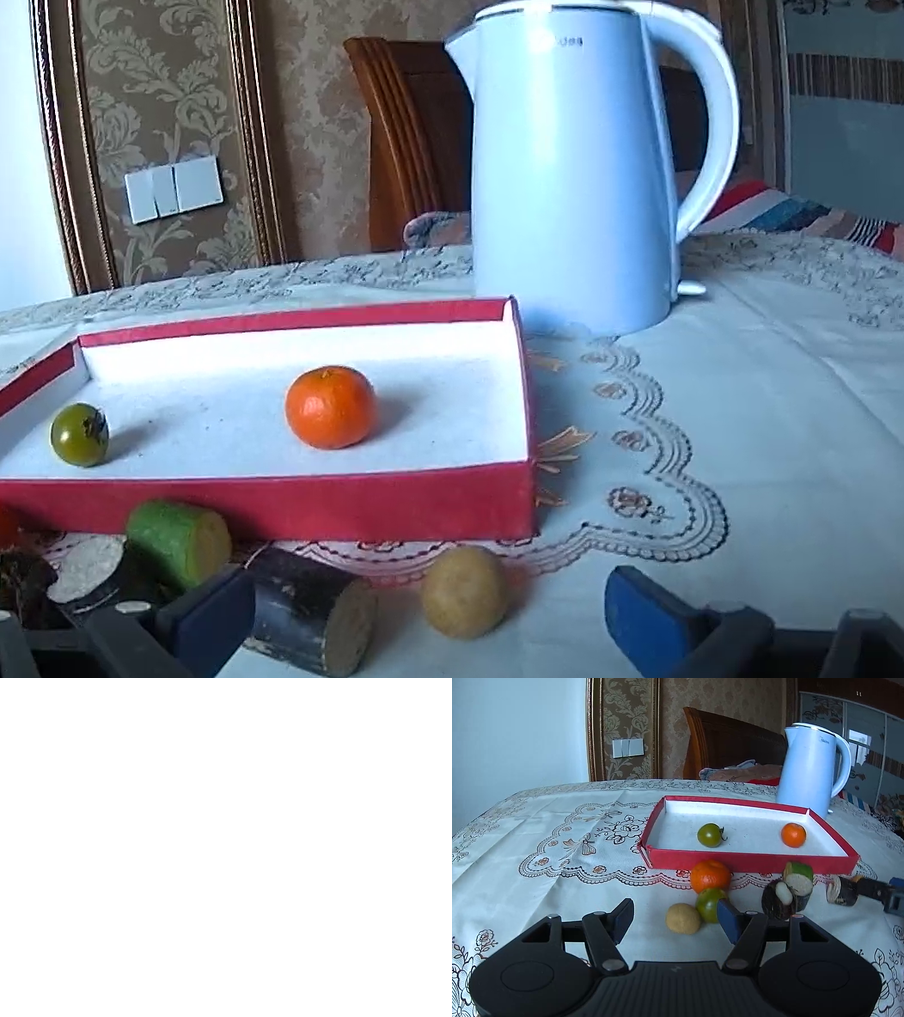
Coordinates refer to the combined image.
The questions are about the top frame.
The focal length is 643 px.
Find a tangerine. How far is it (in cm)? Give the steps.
Pixel: (331, 405)
Opposite edges: (284, 413), (376, 402)
Apparent size = √((376 − 284)² + (413 − 402)²) = 93 px
Physical size ≈ 4.5 cm
Depth = focal length × physical size / apparent size = 643 × 4.5 / 93 = 31.1 cm
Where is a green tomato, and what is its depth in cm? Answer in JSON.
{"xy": [80, 434], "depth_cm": 30.2}
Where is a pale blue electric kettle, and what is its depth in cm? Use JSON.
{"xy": [578, 168], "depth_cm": 39.4}
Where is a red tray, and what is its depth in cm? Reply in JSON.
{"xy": [243, 507], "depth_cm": 23.7}
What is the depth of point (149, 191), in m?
1.00
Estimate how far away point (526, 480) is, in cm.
22.5
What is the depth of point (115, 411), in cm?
38.1
